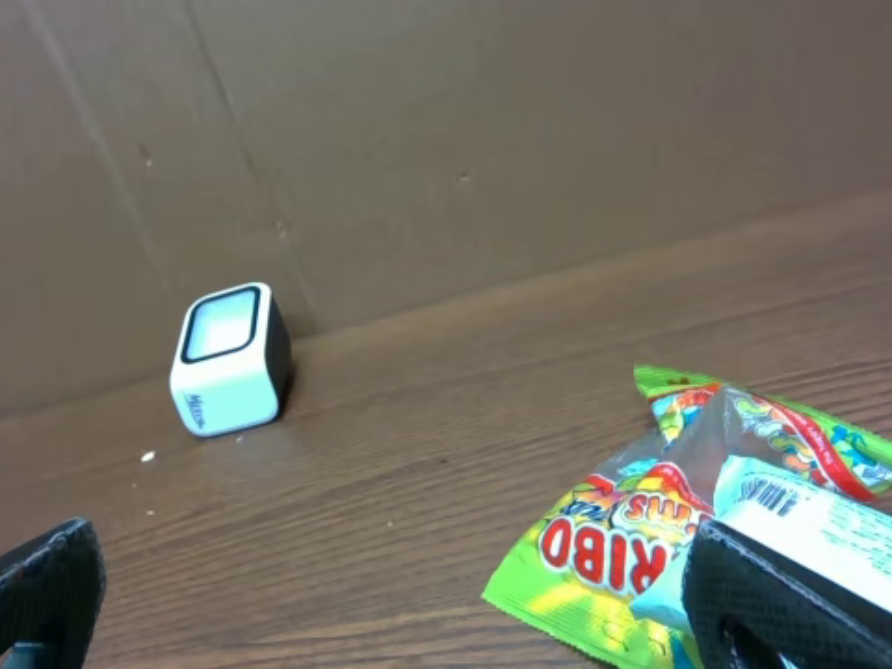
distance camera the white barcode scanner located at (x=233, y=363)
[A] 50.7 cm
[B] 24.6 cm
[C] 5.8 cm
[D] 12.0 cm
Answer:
A
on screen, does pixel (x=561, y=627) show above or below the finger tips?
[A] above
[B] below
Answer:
B
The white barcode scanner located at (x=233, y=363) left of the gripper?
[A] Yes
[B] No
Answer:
A
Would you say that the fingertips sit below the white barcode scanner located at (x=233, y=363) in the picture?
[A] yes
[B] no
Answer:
A
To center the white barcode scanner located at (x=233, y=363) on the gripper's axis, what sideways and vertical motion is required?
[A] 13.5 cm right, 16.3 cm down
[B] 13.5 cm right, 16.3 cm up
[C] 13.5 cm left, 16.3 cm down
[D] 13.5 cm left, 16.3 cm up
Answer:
C
